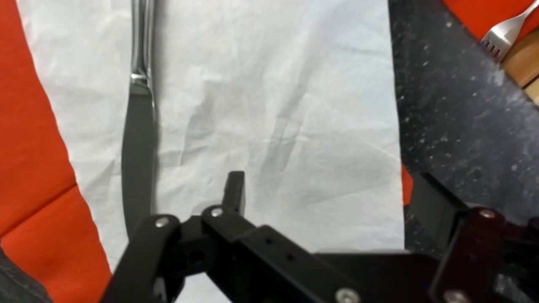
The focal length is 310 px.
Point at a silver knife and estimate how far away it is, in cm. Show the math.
Pixel: (141, 128)
Endpoints: (126, 118), (155, 120)
Apparent span = √((155 - 126)² + (120 - 118)²) = 29 px
Physical span ≈ 1.8 cm
Distance = focal length · physical span / apparent span = 310 · 1.8 / 29 = 19.2 cm
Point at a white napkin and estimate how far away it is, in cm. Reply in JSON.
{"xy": [274, 67], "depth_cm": 17.5}
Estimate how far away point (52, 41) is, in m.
0.183
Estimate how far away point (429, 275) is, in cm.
8.7
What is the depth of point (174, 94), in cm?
18.4
